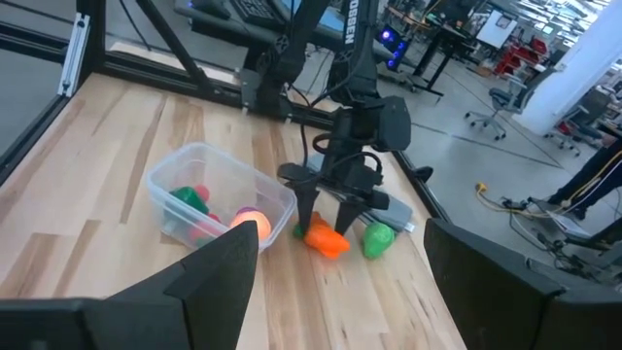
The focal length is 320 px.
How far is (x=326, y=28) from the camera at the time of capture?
1.112 m

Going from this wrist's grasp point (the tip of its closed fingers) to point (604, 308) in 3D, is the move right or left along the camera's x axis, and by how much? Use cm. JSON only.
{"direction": "right", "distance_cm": 3.4}

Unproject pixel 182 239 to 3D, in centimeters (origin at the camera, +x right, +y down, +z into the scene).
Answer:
(-16.9, 8.1, 40.9)

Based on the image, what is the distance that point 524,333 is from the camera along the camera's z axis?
0.208 ft

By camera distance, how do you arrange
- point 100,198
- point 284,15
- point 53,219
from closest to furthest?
point 53,219
point 100,198
point 284,15

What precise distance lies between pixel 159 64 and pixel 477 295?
80.1 centimetres

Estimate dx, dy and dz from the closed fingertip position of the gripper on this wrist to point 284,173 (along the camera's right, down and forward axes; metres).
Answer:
(-0.051, -0.024, 0.350)

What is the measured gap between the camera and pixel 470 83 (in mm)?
5968

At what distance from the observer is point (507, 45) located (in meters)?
5.216

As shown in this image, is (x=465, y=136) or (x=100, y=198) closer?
(x=100, y=198)

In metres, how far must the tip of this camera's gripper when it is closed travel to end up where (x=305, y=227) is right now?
0.382

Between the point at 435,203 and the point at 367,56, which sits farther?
the point at 435,203

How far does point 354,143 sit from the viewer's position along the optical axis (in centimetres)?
48.4

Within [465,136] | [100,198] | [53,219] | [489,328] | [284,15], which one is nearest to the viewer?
[489,328]

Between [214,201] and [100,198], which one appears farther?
[214,201]

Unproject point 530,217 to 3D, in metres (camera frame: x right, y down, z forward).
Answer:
(2.180, 0.397, 3.122)

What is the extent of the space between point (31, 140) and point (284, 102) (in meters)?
0.489

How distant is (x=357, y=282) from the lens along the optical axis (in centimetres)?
47.8

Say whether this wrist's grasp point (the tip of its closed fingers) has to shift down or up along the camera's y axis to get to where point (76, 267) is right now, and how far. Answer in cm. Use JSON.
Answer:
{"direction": "down", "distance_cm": 8.0}

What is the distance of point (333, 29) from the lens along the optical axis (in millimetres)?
1129

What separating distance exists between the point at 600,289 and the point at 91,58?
30.09 inches

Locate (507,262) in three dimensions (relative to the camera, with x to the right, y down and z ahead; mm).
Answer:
(45, 19, 71)

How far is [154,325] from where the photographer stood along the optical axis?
0.163 feet

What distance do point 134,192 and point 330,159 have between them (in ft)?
0.946

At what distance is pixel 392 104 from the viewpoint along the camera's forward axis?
436 mm

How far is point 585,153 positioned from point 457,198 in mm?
3932

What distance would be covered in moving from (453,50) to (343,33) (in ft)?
16.386
